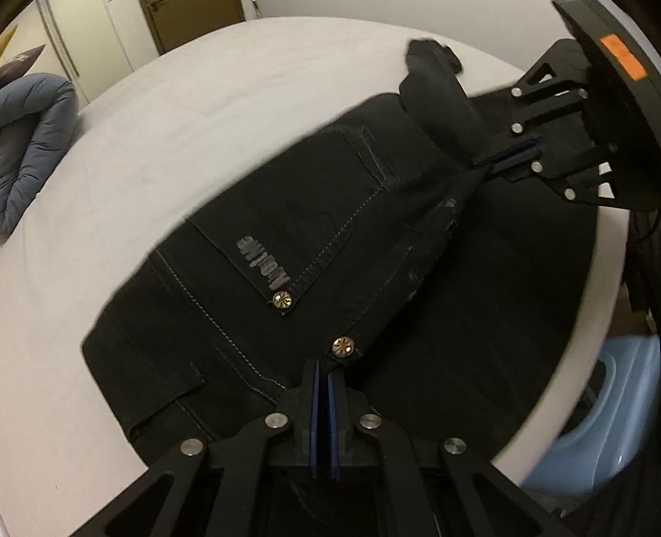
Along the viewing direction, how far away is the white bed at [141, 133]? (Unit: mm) 358 mm
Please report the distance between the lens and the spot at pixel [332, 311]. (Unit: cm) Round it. 13 cm
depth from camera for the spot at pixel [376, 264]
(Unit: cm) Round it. 14 cm
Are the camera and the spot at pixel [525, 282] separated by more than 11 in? No
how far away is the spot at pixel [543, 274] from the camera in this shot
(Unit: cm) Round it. 15 cm
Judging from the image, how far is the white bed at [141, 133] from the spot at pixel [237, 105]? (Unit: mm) 191 mm
